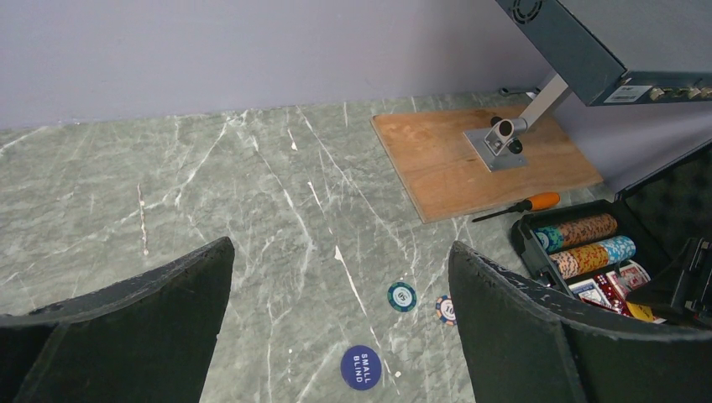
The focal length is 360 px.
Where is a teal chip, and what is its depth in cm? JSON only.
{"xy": [401, 293], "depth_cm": 47.7}
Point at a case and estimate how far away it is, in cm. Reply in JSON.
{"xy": [658, 209], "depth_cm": 58.9}
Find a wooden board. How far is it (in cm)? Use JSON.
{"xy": [453, 188], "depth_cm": 60.0}
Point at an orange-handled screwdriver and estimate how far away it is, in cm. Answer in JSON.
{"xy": [545, 201], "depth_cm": 62.7}
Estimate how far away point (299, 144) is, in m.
0.58
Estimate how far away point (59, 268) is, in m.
0.39
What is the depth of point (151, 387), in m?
0.09
